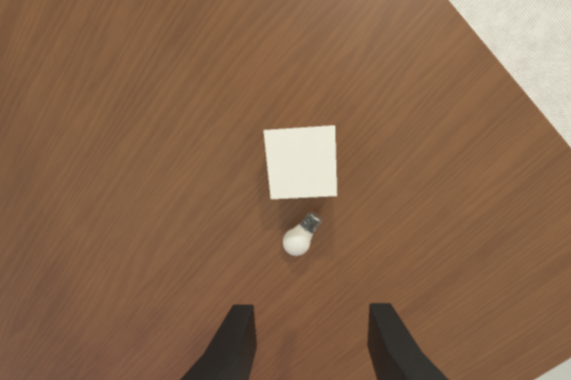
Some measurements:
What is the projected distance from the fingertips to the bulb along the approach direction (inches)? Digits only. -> 4.4
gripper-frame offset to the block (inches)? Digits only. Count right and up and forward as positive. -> (-0.2, +2.2, +3.3)
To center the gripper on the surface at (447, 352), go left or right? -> right
